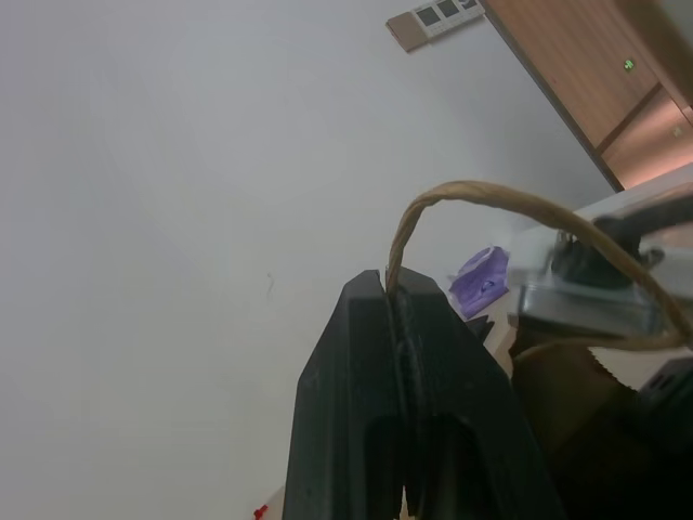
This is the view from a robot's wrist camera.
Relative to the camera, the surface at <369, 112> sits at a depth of 90.4 cm.
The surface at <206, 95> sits 79.2 cm from the camera.
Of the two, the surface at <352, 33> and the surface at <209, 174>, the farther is the surface at <352, 33>.
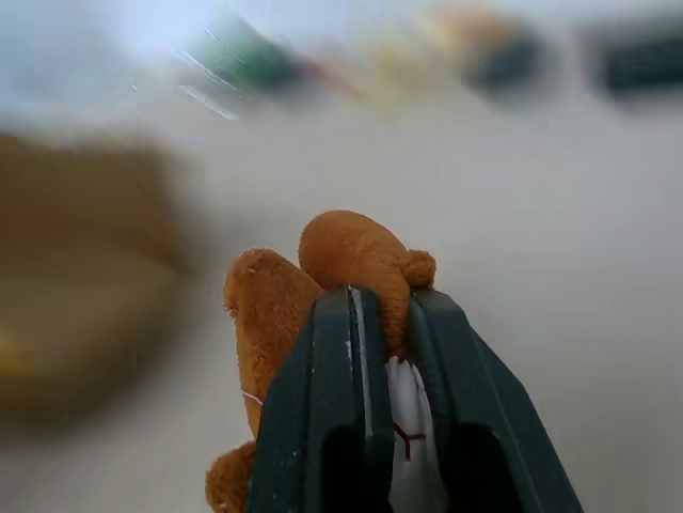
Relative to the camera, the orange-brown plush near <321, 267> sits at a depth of 10.6 cm.
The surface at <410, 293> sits 8.8 cm from the camera.
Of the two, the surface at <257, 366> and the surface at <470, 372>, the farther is the surface at <257, 366>.
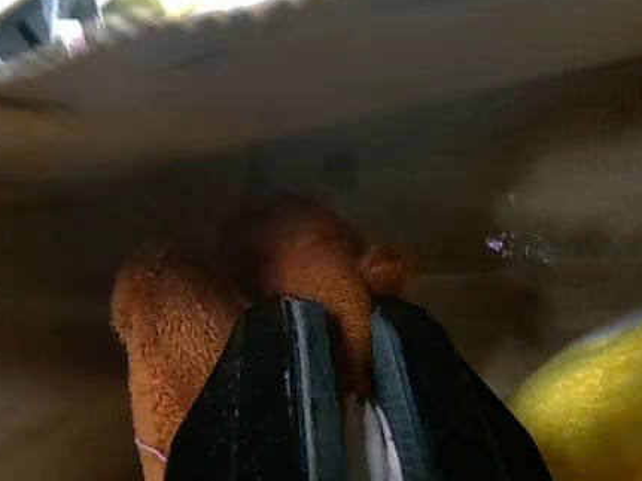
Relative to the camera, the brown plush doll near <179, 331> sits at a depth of 9.5 cm.
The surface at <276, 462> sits 6.1 cm from the camera.
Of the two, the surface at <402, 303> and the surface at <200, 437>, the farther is the surface at <402, 303>.
